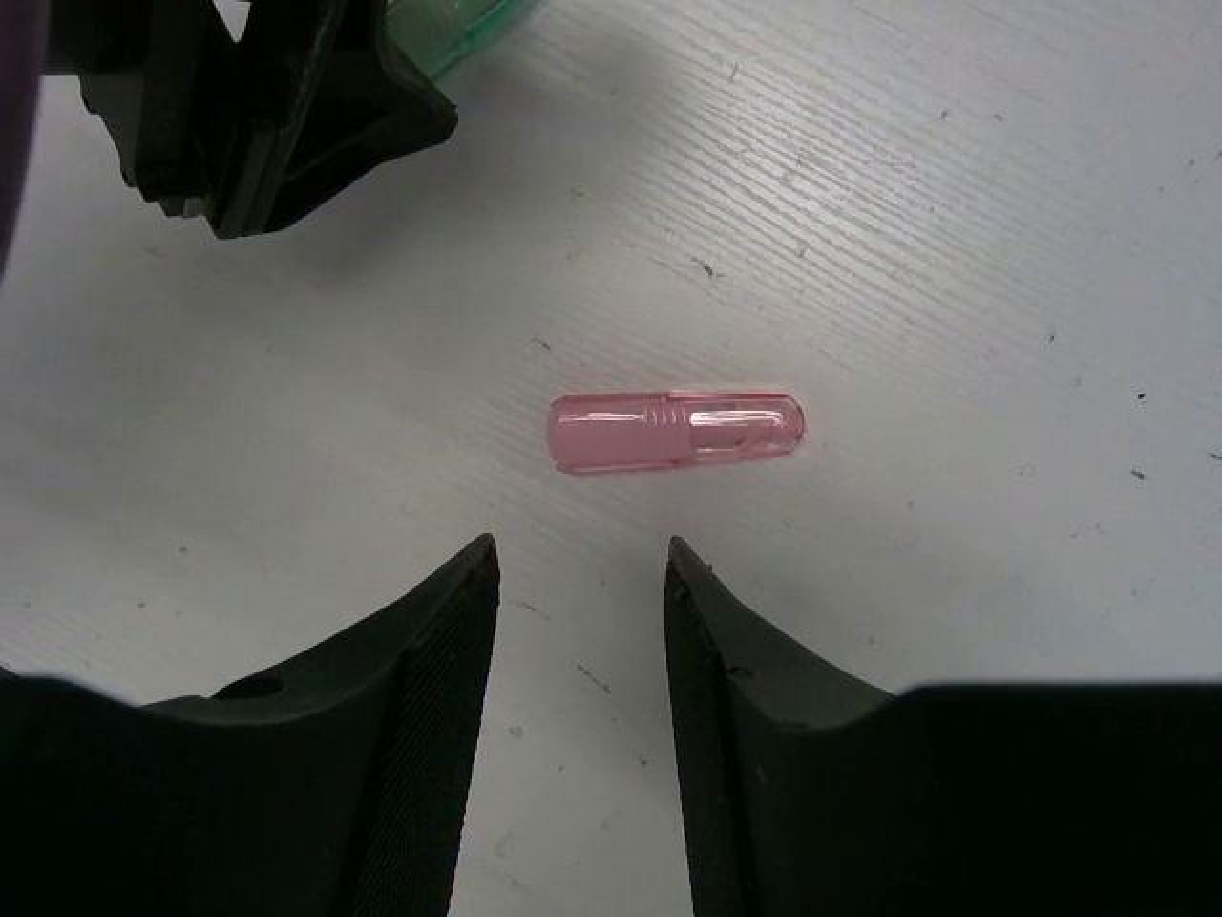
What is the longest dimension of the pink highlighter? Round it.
9 centimeters.

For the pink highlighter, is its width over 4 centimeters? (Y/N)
N.

